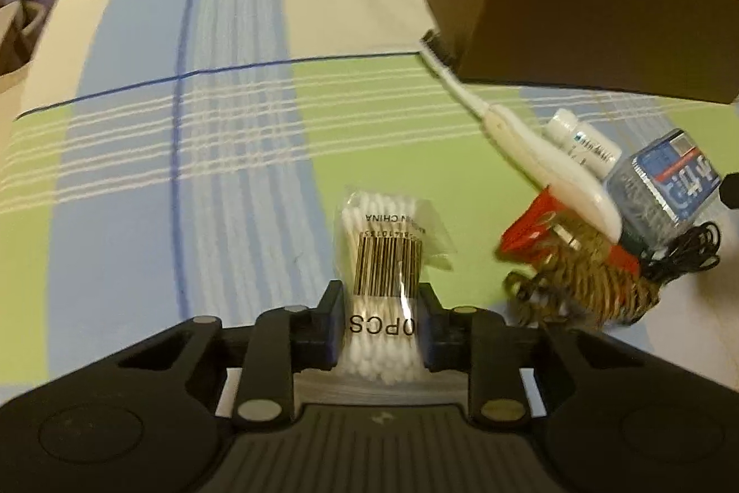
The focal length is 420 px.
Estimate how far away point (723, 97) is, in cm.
31.0
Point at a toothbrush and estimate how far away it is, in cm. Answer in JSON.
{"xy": [543, 161], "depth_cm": 21.1}
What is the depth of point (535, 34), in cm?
22.9
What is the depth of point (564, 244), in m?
0.172
